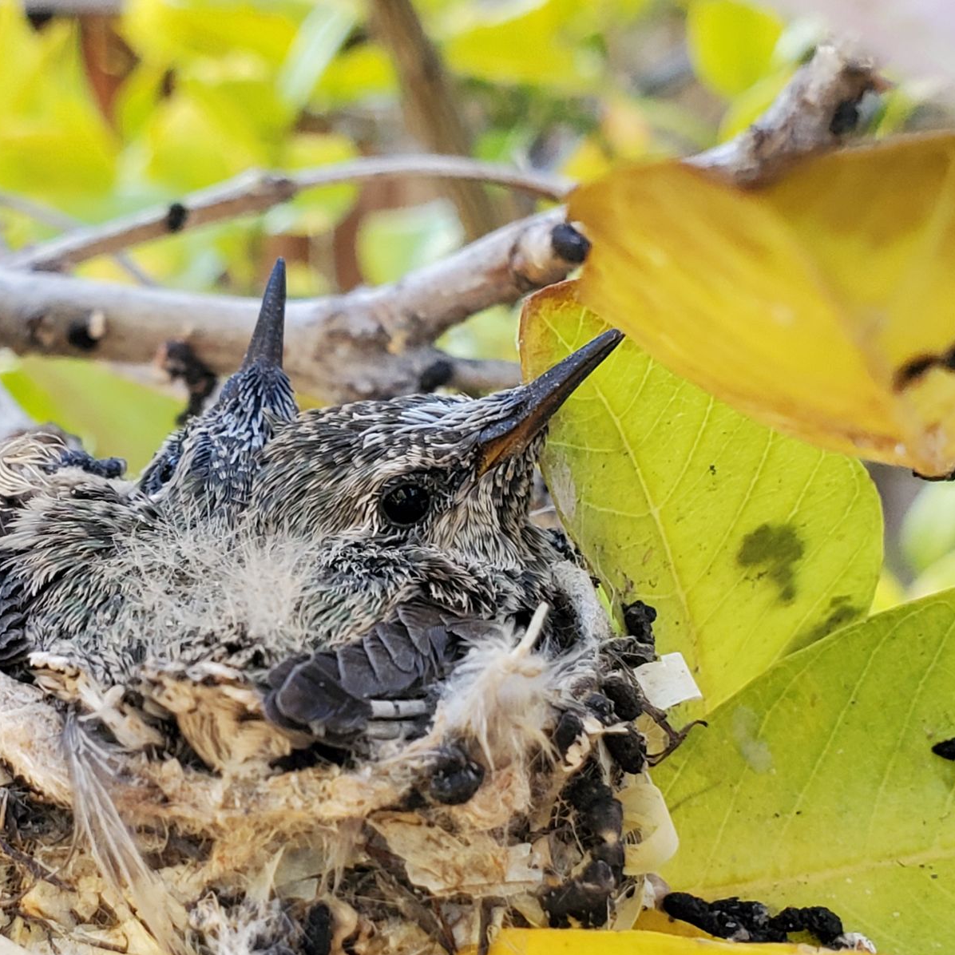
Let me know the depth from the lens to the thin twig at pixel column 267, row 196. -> 0.128m
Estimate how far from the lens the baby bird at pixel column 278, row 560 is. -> 0.103m
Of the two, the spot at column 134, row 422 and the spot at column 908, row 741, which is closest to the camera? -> the spot at column 908, row 741
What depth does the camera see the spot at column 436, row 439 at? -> 0.102m
